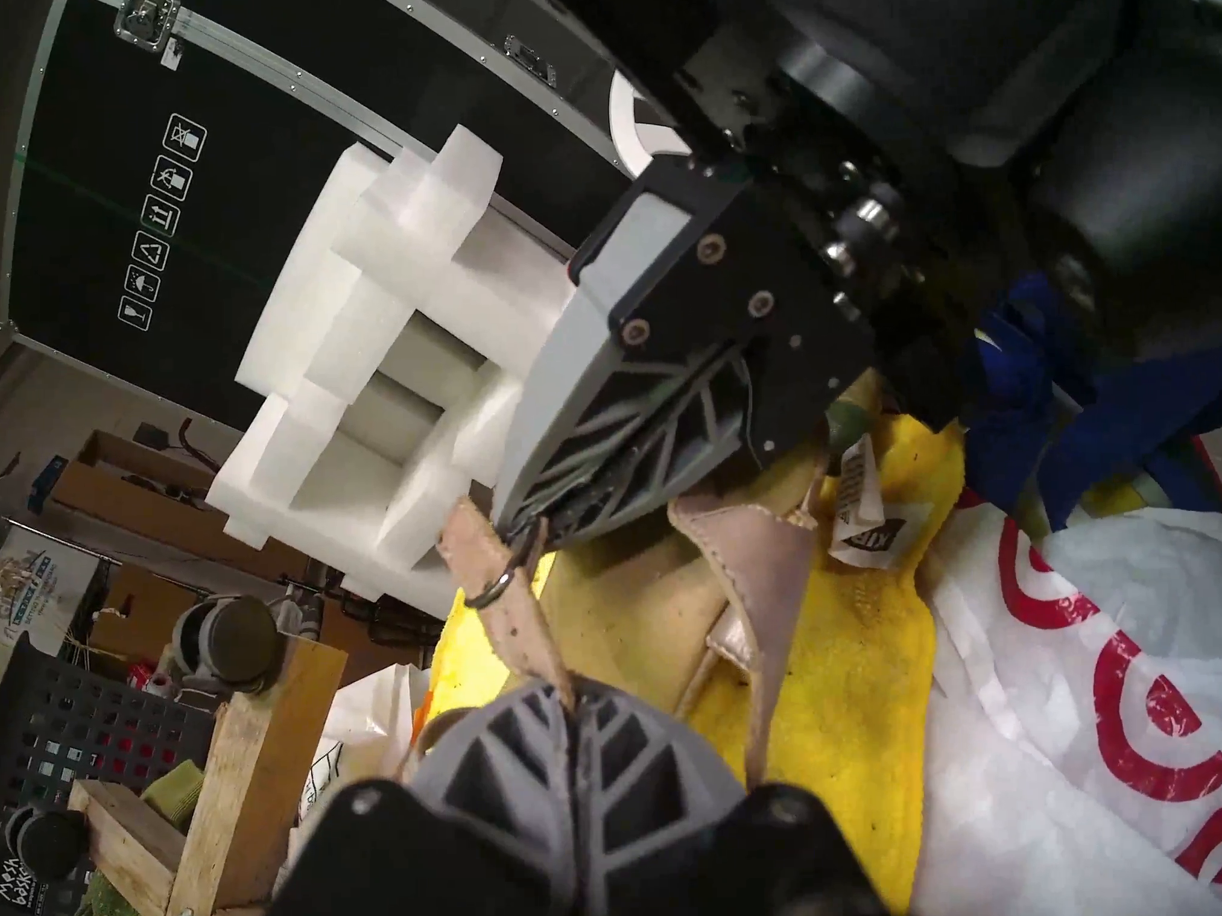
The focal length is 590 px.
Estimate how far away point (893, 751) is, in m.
0.143
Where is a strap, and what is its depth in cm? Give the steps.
Location: (520, 610)
Edge pixels: (482, 623), (534, 592)
Span in the image = √((534 − 482)² + (623 − 592)²) = 61 px
Physical span ≈ 1.4 cm
Depth = focal length × physical span ÷ span in the image = 590 × 1.4 ÷ 61 = 13.5 cm
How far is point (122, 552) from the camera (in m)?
2.158
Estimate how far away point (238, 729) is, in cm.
29.5
